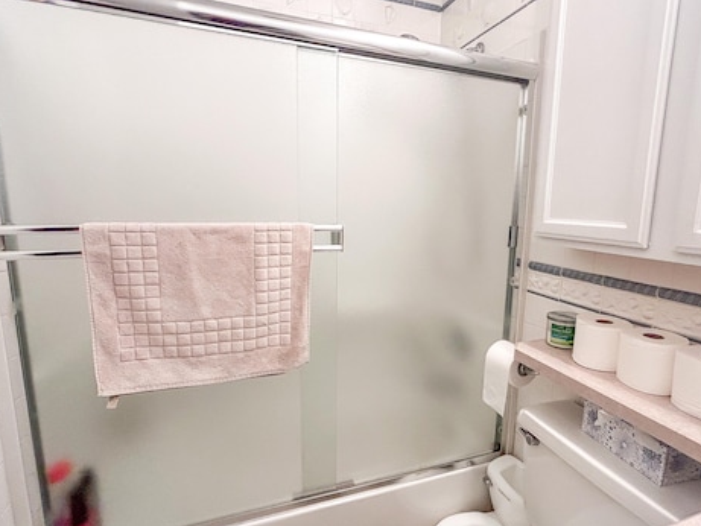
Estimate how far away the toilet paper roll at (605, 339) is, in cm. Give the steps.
Endpoints: (577, 315), (631, 327)
Real span: about 13.5 cm
Span in pixels = sqrt((631 - 577)^2 + (327 - 315)^2) = 55 px
Focal length: about 370 px
Distance = focal length * real span / span in pixels = 370 * 13.5 / 55 = 90.8 cm
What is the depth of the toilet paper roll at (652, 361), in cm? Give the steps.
Endpoints: (617, 349), (673, 368)
Real span: about 12.5 cm
Span in pixels = sqrt((673 - 617)^2 + (368 - 349)^2) = 59 px
Distance = focal length * real span / span in pixels = 370 * 12.5 / 59 = 78.4 cm
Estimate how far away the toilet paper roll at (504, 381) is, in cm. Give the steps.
Endpoints: (501, 339), (501, 417)
Real span: about 24.5 cm
Span in pixels = 417 - 339 = 78 px
Distance = focal length * real span / span in pixels = 370 * 24.5 / 78 = 116.2 cm
